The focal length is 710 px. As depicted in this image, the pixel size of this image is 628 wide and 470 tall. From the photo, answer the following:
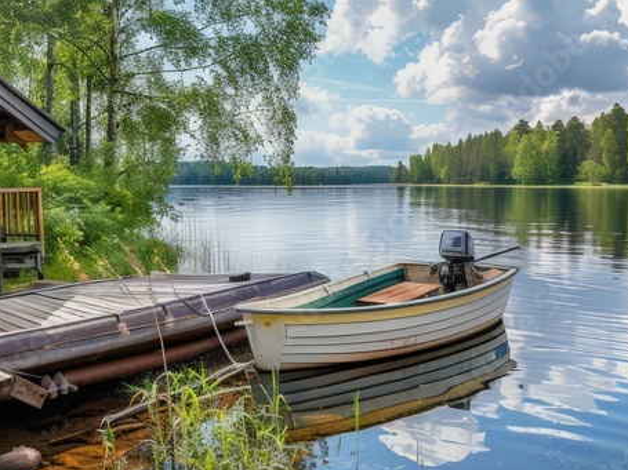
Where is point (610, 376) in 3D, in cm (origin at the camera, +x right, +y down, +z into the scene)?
(404, 197, 1063)

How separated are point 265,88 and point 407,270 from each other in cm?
669

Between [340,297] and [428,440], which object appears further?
[340,297]

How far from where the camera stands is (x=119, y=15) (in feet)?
56.9

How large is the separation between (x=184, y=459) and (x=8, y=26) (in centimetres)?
1506

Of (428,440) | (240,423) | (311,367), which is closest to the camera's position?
(240,423)

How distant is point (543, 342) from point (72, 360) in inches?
328

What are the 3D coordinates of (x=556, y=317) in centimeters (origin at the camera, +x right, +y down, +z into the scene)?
(467, 163, 1489)

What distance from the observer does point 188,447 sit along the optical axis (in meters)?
5.80

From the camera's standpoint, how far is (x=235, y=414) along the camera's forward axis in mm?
6150

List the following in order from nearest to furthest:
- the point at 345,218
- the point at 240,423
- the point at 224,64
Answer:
the point at 240,423 → the point at 224,64 → the point at 345,218

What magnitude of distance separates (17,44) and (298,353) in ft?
46.9

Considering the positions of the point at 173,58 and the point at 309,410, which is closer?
the point at 309,410

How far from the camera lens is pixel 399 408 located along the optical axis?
350 inches

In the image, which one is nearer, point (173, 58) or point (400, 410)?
point (400, 410)

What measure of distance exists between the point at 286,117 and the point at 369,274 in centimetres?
707

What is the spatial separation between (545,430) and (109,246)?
31.5 feet

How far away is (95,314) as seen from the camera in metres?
8.13

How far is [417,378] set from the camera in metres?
10.3

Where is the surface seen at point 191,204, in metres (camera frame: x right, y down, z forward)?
(-9.63, -2.37, 54.27)

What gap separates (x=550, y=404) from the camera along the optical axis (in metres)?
9.38

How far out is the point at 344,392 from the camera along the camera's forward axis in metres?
9.44

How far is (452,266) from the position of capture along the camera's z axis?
42.0 feet
